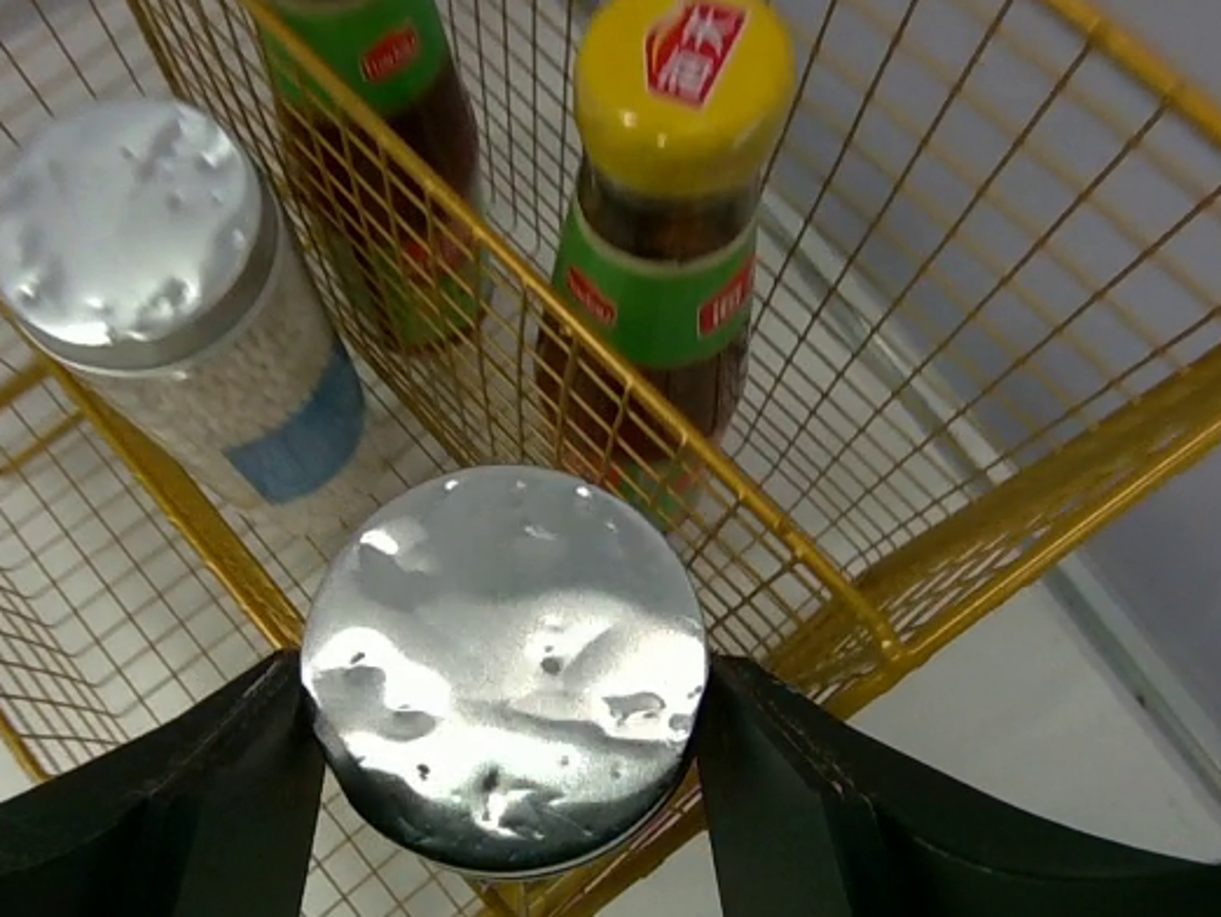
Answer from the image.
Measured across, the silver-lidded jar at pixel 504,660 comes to 5.5cm.
